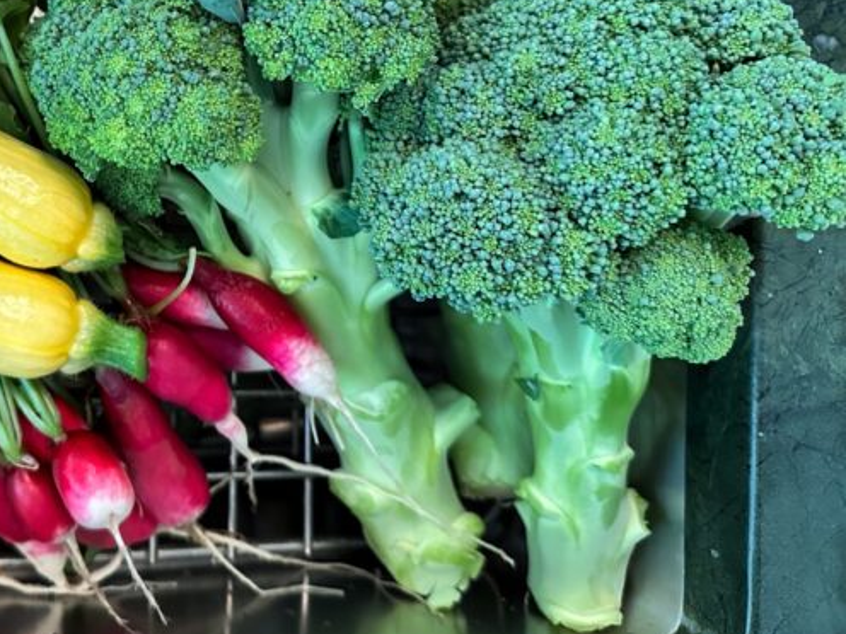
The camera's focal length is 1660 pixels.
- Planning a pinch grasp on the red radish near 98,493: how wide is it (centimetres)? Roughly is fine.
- 2 cm.
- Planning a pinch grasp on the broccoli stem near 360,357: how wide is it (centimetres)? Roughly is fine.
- 3 cm.
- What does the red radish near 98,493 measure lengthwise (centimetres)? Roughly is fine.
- 6 cm.
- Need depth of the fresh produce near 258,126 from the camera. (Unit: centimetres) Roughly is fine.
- 48 cm.
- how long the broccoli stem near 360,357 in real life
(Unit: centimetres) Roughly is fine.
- 17 cm.
